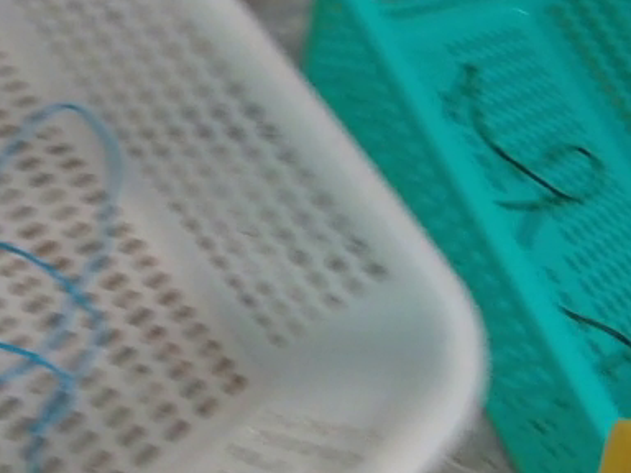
Please say which way the teal basket @ 546,48 must be moved horizontally for it to be centred in this photo.
Answer: Left
gripper goes 20 centimeters forward, fingertips past the teal basket @ 546,48?
Answer: No
